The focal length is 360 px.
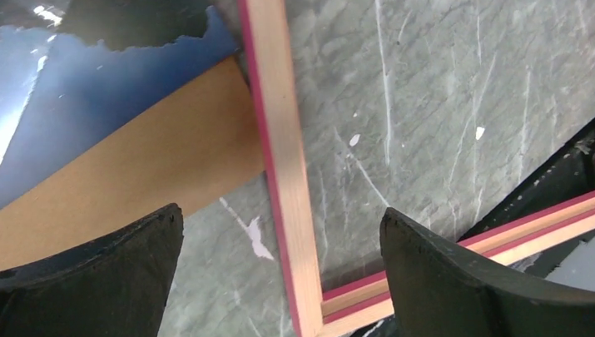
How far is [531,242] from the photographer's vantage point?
270 mm

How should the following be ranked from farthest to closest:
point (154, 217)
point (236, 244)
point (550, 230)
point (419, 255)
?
point (550, 230), point (236, 244), point (154, 217), point (419, 255)

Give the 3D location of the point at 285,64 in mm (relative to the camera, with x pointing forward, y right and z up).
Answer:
(166, -5, 48)

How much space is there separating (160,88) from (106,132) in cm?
3.1

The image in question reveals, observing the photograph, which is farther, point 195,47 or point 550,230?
point 550,230

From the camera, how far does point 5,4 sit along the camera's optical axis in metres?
0.14

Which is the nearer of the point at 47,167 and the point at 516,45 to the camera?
the point at 47,167

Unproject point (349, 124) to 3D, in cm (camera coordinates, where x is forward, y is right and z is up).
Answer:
(21.7, 3.1, 2.7)

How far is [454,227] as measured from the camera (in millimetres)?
284

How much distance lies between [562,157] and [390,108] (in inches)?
7.77

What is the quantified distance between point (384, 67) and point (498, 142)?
124 millimetres

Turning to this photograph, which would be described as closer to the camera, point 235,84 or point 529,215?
point 235,84

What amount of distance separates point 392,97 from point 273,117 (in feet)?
0.29

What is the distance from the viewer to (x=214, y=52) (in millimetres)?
169

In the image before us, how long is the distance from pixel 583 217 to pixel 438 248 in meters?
0.27

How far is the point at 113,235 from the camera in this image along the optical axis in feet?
0.34

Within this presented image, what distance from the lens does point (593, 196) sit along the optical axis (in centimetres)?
30.9

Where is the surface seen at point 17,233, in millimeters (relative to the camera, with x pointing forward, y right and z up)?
(160, -127, -29)

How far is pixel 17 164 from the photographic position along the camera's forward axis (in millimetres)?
152

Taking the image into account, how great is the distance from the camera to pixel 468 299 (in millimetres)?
73

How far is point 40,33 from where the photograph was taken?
0.14 m

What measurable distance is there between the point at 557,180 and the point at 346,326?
9.35 inches

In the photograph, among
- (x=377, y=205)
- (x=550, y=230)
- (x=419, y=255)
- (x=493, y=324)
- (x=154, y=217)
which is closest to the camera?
(x=493, y=324)
